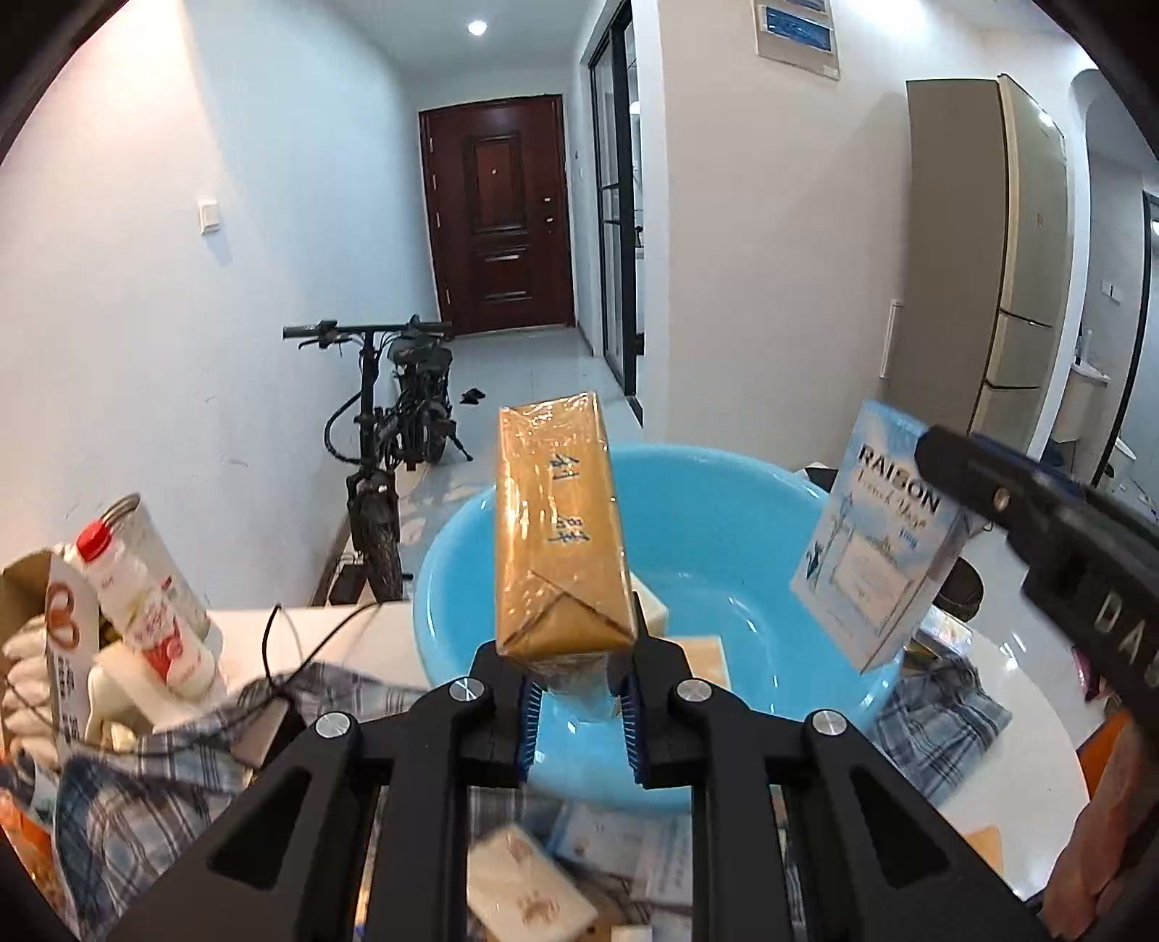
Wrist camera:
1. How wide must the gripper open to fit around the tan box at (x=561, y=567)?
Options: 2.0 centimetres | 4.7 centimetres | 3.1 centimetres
2.0 centimetres
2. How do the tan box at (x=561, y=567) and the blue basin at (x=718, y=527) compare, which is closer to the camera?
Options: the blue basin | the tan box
the tan box
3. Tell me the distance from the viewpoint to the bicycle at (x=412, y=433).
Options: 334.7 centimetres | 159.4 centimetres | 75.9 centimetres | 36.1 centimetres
159.4 centimetres
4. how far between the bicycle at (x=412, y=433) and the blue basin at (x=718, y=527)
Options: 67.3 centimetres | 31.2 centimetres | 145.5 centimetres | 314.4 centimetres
145.5 centimetres
